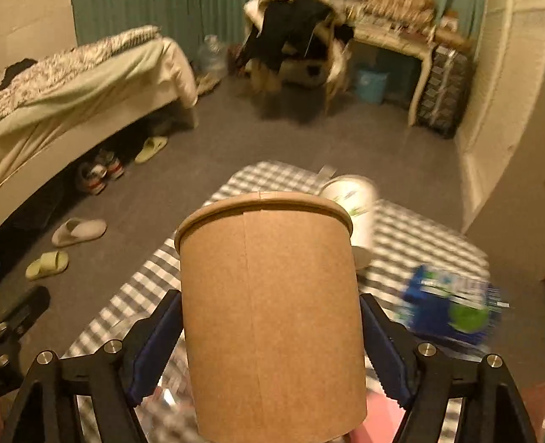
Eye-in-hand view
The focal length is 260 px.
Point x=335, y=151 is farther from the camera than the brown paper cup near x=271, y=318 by 1.343 m.
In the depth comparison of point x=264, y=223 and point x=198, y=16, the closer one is point x=264, y=223.
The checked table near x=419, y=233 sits 0.309 m from the camera.
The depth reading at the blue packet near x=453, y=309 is 0.173 m.
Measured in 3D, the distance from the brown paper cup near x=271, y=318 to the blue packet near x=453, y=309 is 0.186 m.
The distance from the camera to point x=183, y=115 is 1.508 m.
